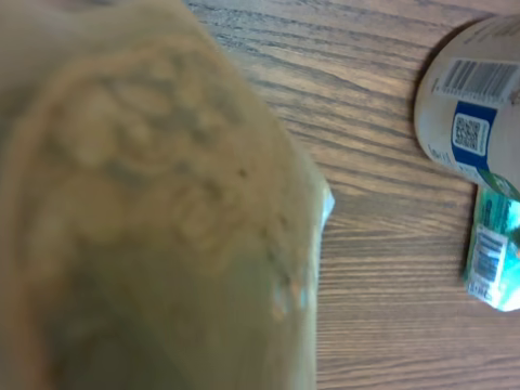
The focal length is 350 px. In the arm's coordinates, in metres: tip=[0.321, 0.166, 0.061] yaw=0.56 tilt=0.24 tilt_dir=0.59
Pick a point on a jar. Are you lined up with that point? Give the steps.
Jar: at (497, 92)
Going straight down, the gripper lands at: (192, 211)
Gap right in the picture ≈ 0.098 m
Gap up in the picture ≈ 0.054 m
Picture right, in the arm's axes = (cos(yaw), sin(yaw)) = (cos(0.56), sin(0.56)) = (0.847, 0.531)
Picture up, in the arm's axes = (-sin(yaw), cos(yaw)) = (-0.531, 0.847)
Move = gap right * picture right + gap up * picture up = 0.098 * (0.847, 0.531) + 0.054 * (-0.531, 0.847) = (0.054, 0.098) m
Target = tip + move = (0.321, 0.166) + (0.054, 0.098) = (0.375, 0.264) m
Length of the move = sqrt(0.054^2 + 0.098^2) = 0.112 m
Lined up (within 0.02 m)? 0.112 >= 0.02, so no
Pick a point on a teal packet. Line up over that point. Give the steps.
Teal packet: at (509, 285)
Going straight down, the gripper lands at: (192, 211)
Gap right in the picture ≈ 0.157 m
Gap up in the picture ≈ -0.045 m
Picture right, in the arm's axes = (cos(yaw), sin(yaw)) = (cos(0.56), sin(0.56)) = (0.847, 0.531)
Picture up, in the arm's axes = (-sin(yaw), cos(yaw)) = (-0.531, 0.847)
Move = gap right * picture right + gap up * picture up = 0.157 * (0.847, 0.531) + (-0.045) * (-0.531, 0.847) = (0.157, 0.045) m
Target = tip + move = (0.321, 0.166) + (0.157, 0.045) = (0.478, 0.211) m
Length of the move = sqrt(0.157^2 + 0.045^2) = 0.163 m
Lined up already (within 0.02 m)? 0.163 >= 0.02, so no
